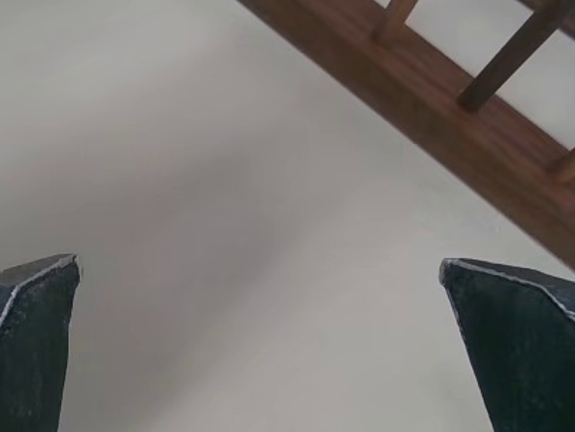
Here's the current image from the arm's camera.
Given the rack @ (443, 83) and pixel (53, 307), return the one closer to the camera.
pixel (53, 307)
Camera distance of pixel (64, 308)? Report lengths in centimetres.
9.0
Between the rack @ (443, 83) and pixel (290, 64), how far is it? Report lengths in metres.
0.057
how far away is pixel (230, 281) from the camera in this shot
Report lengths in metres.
0.172
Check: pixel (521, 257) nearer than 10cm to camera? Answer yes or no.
No.
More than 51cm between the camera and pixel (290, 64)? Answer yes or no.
No.
